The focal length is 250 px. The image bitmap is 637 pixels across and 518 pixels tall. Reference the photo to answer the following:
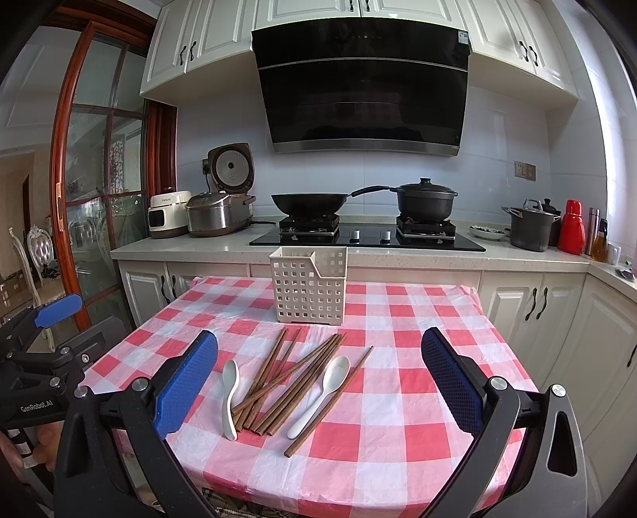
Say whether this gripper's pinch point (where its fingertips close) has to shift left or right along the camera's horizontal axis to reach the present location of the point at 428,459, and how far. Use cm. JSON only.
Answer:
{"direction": "right", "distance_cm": 12.4}

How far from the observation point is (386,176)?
45.64 inches

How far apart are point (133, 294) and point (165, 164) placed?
2.814 ft

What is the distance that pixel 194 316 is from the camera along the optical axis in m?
0.53

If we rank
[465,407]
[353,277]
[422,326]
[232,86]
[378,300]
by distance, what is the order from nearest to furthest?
[465,407] → [422,326] → [378,300] → [353,277] → [232,86]

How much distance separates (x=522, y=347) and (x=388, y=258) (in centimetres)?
72.5

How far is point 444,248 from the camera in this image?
713 mm

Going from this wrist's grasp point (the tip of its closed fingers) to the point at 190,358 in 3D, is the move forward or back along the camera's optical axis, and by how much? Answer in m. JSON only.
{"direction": "back", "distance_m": 0.047}

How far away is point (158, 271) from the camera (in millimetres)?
860

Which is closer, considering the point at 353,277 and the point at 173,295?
the point at 353,277

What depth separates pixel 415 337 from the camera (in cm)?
44.2

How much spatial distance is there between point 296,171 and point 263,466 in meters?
1.25

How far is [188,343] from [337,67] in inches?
42.74

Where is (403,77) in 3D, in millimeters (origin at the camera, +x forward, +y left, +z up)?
(763, -349, 772)

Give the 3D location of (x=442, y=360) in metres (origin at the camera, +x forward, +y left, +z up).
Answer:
(0.087, -0.051, -0.040)

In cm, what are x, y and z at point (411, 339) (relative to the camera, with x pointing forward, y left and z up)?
(43.7, -17.6, -14.6)

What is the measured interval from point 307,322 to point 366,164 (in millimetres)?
934

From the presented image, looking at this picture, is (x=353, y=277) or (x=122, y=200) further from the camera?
(x=122, y=200)

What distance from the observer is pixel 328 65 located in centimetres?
77.1

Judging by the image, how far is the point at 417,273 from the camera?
0.68 metres

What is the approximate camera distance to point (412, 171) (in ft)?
3.70

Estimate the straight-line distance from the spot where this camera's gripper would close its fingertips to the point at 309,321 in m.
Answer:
0.39

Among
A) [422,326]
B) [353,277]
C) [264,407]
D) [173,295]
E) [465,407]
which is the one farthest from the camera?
[173,295]

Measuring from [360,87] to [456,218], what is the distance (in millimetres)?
815

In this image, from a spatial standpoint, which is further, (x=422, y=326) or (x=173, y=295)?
(x=173, y=295)

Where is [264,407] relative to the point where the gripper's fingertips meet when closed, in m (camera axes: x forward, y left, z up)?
(0.165, 0.078, -0.162)

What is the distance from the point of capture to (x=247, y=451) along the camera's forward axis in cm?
22.1
